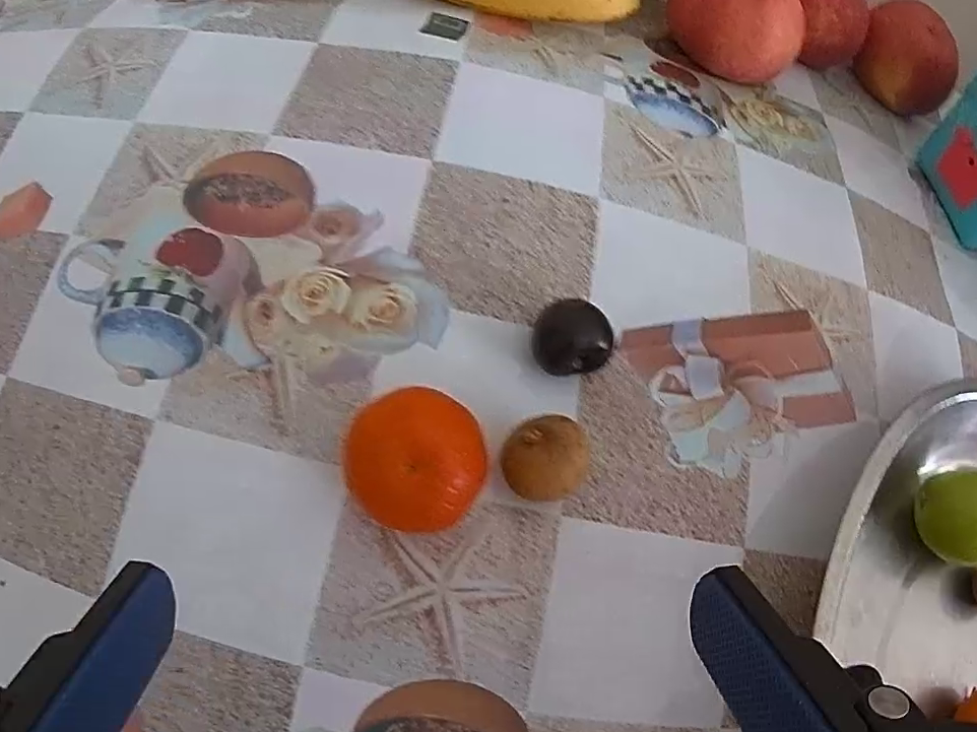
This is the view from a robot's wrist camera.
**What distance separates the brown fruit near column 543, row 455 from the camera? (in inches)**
6.7

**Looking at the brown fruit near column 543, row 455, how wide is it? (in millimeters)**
25

